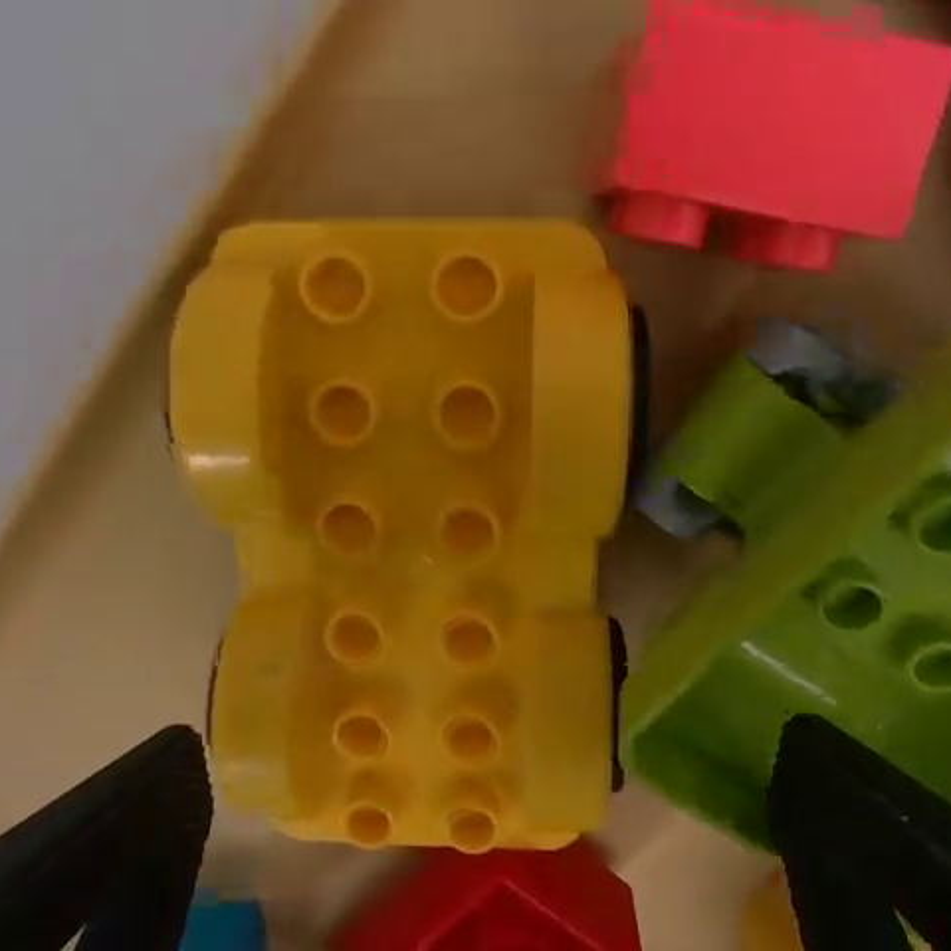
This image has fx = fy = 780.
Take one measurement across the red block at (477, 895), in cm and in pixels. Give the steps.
Real size ≈ 5.1 cm
Opposite edges: (375, 895), (633, 895)
Apparent size = 633 - 375 = 258 px
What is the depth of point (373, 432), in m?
0.100
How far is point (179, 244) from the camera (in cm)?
12.1
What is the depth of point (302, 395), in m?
0.099
